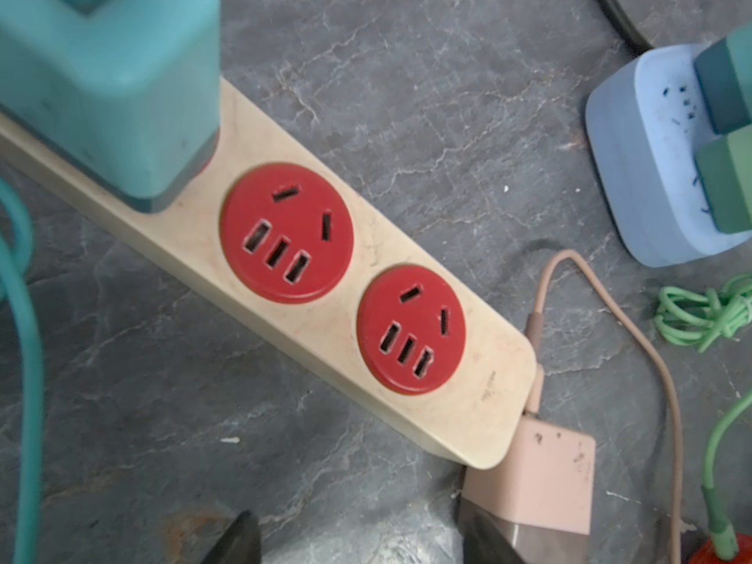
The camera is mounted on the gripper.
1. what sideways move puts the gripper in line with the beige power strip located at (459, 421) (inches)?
1.2 in to the right
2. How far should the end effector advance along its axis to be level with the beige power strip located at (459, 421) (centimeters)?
3.1 cm
